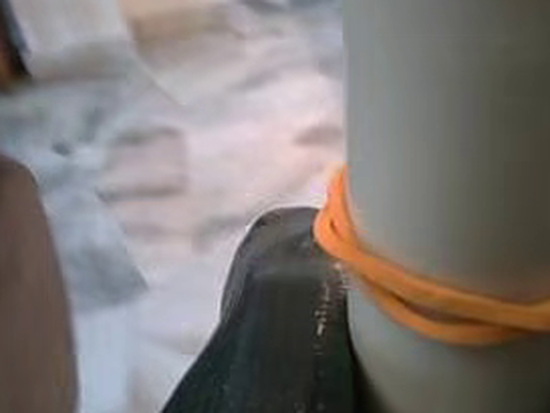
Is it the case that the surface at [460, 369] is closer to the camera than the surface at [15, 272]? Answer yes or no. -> yes
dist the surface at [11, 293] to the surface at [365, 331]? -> roughly 91.7 cm
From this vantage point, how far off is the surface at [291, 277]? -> roughly 7.0 cm
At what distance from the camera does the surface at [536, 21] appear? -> roughly 5.6 cm
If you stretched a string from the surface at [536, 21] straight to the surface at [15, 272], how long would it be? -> roughly 95.1 cm
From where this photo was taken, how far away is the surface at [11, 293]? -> roughly 93.3 cm
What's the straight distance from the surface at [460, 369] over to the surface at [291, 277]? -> roughly 1.6 cm
